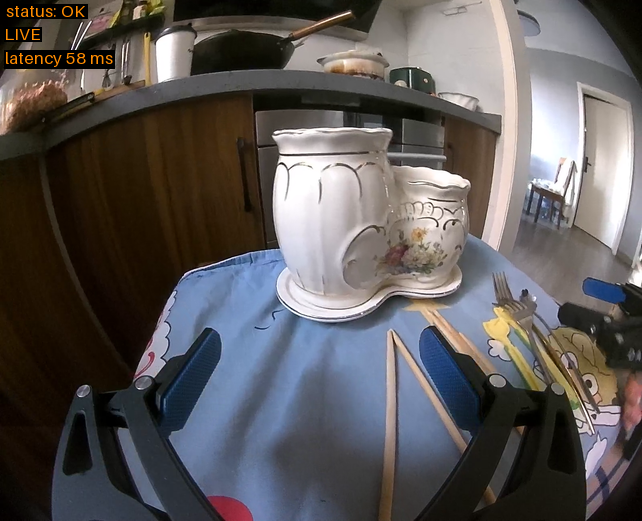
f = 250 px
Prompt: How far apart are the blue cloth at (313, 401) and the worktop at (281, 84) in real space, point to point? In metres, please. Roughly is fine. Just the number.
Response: 0.50

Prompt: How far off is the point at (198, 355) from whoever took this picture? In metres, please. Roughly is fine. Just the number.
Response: 0.09

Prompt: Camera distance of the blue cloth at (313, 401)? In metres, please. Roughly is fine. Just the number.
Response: 0.14

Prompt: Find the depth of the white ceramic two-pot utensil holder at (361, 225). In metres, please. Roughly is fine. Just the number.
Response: 0.15

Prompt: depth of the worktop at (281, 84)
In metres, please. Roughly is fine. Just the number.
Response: 0.38

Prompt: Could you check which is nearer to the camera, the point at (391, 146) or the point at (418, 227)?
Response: point at (418, 227)

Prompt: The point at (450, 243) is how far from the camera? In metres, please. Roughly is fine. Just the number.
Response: 0.18

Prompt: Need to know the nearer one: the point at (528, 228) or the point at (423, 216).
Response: point at (423, 216)

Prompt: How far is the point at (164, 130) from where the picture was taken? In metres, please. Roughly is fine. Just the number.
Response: 0.34

